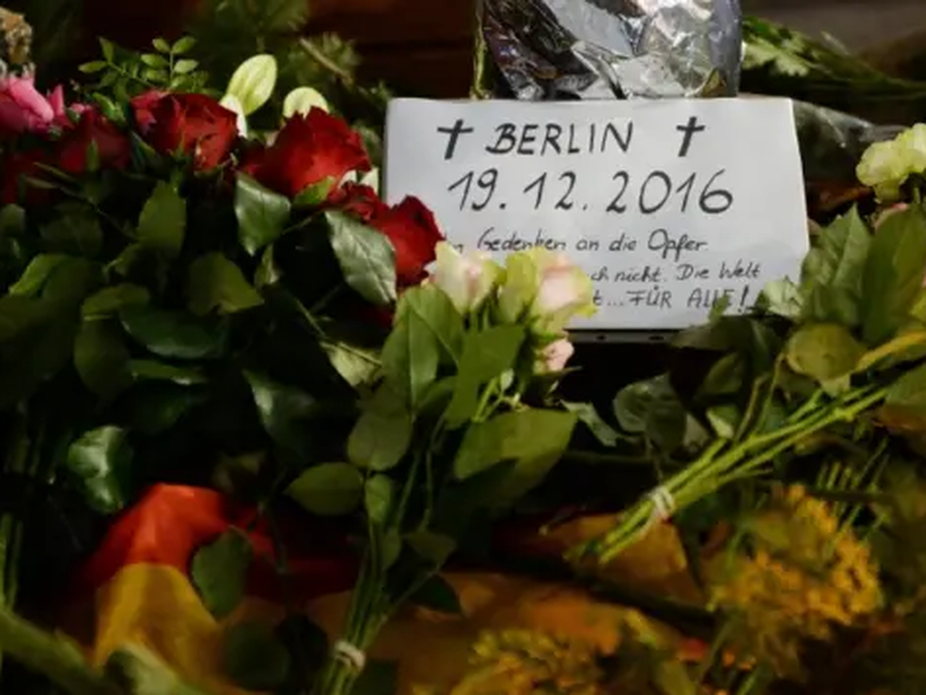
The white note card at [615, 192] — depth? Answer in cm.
Approx. 157.6 cm.
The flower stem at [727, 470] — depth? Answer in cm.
Approx. 130.5 cm.
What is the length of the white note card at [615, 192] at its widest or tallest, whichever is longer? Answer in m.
Approx. 0.307 m.
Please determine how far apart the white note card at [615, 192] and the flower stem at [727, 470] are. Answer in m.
Approx. 0.339 m.
